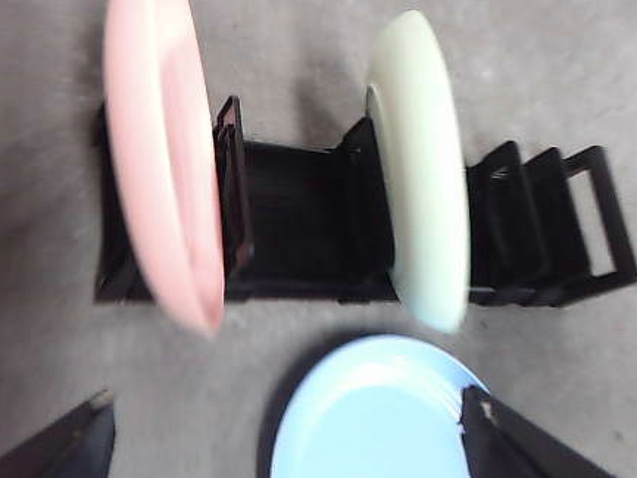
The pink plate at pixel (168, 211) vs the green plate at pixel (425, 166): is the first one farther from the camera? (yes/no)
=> No.
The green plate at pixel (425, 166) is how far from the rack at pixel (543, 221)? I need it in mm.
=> ~251 mm.
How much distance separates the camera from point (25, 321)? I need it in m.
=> ~0.375 m.
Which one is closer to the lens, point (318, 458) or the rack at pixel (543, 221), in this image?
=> Point (318, 458).
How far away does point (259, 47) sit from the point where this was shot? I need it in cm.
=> ~53.1 cm.
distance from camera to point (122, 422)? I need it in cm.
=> ~38.2 cm.
